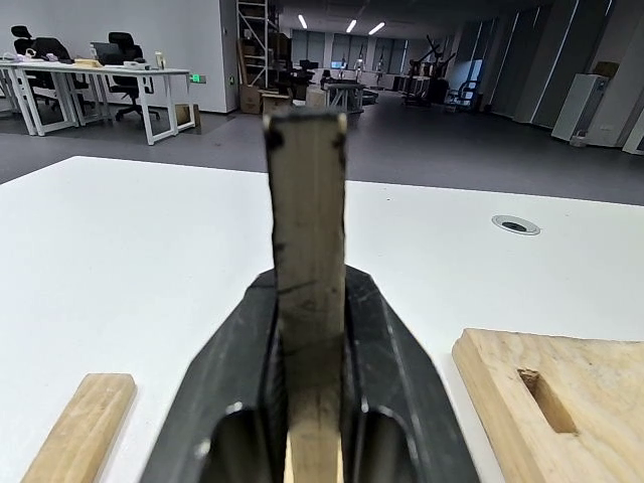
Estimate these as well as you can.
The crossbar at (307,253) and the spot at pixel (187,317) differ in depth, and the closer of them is the crossbar at (307,253).
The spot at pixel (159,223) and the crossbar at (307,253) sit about 13.4 inches from each other.
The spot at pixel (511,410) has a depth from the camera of 5.9 inches.
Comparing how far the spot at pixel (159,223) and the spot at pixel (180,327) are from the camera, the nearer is the spot at pixel (180,327).
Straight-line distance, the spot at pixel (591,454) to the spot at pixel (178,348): 8.8 inches.
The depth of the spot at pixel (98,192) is 15.7 inches.
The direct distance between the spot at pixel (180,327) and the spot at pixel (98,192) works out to 11.7 inches.
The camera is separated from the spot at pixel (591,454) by 5.2 inches.
